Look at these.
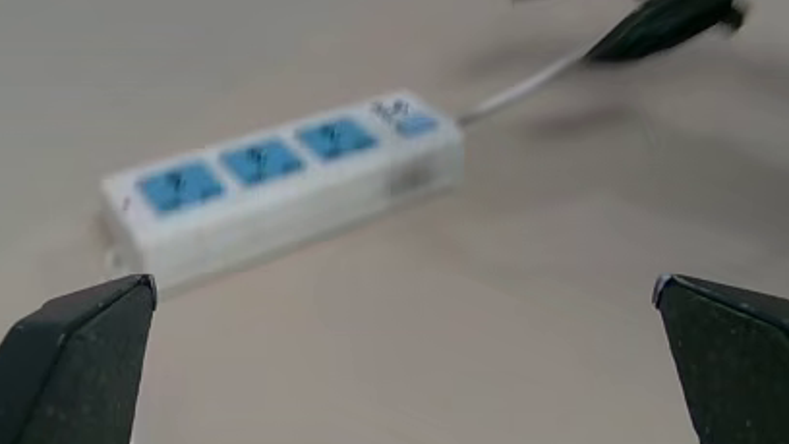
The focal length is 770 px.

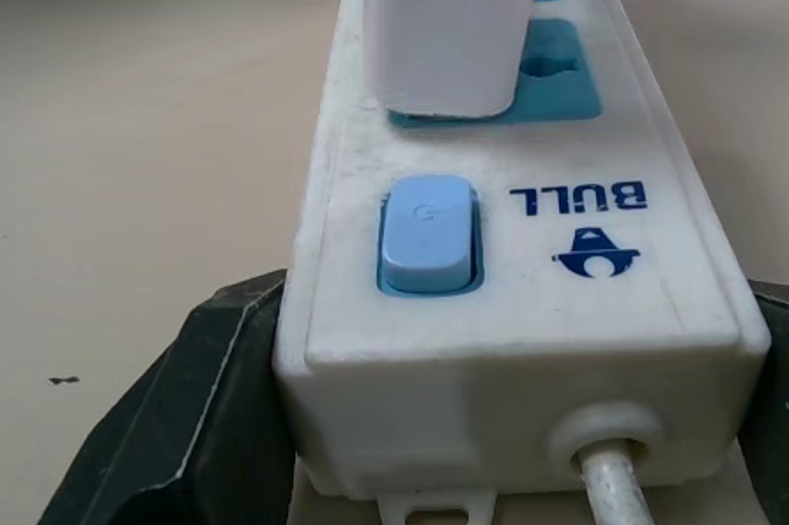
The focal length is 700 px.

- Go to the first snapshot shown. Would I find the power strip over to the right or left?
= left
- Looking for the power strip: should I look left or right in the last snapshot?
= right
